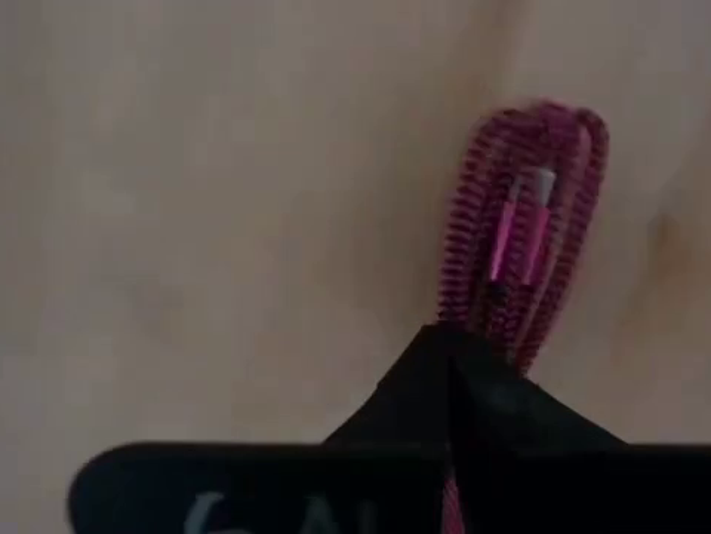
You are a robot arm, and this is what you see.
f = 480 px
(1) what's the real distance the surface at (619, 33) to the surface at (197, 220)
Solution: 4.4 inches
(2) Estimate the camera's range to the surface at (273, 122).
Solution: 4.7 inches
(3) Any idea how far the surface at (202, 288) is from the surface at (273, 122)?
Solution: 1.9 inches
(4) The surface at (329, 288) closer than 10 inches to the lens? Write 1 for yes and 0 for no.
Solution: 1
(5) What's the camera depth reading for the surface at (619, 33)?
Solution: 4.2 inches
